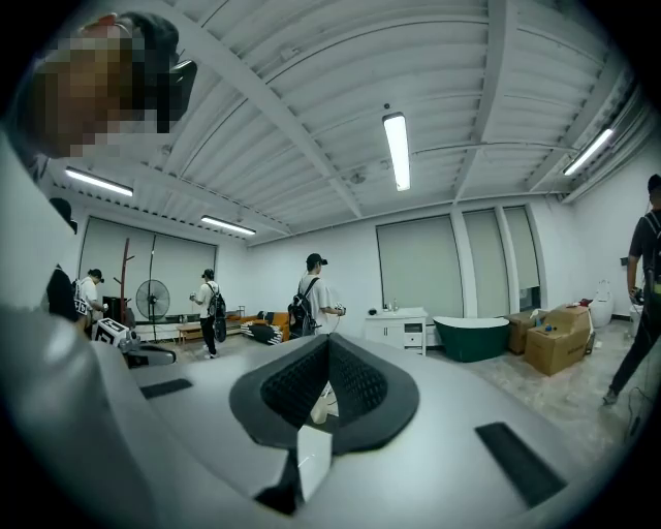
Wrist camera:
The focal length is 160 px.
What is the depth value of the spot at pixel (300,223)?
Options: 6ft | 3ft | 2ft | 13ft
13ft
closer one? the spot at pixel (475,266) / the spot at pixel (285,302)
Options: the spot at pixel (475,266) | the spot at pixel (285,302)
the spot at pixel (475,266)
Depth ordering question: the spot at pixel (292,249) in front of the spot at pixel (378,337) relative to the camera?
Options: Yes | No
No
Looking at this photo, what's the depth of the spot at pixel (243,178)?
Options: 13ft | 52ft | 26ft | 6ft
6ft
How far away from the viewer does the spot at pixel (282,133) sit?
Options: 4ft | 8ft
4ft
